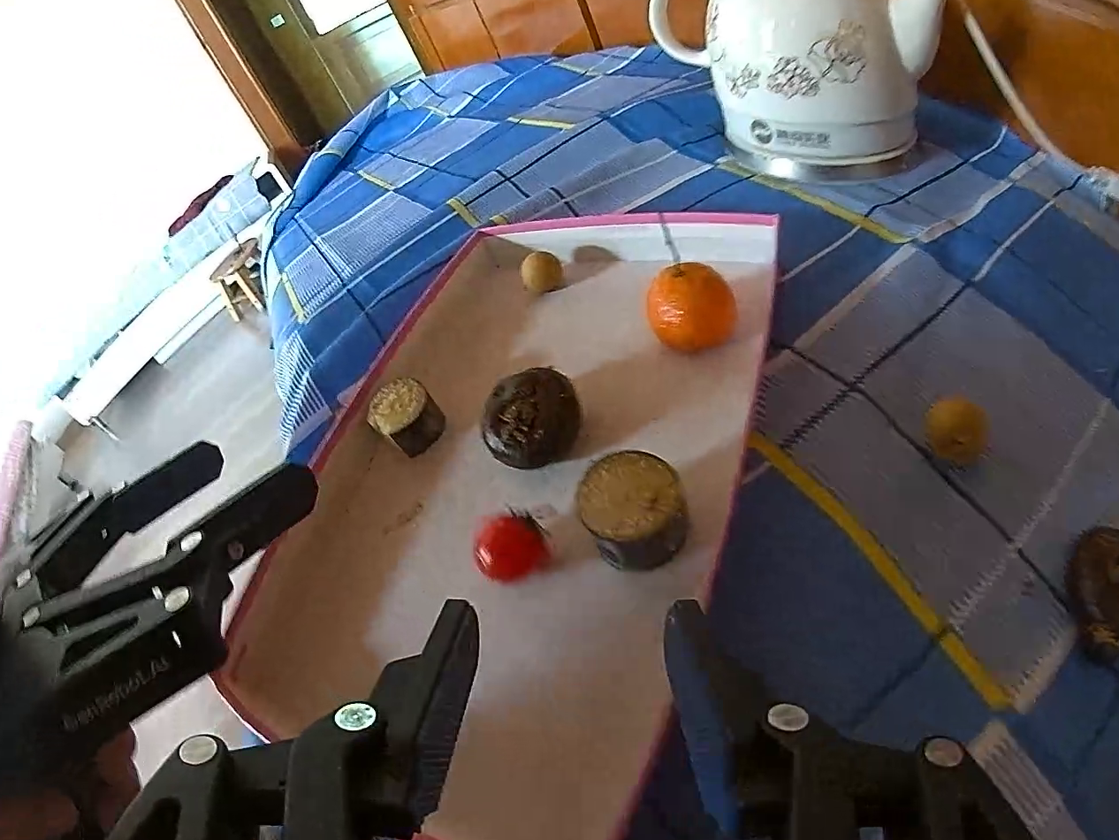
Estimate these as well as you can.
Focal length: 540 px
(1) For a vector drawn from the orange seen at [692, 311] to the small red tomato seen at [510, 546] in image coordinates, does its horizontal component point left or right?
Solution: Left.
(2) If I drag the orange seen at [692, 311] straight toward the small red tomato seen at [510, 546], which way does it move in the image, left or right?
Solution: Left.
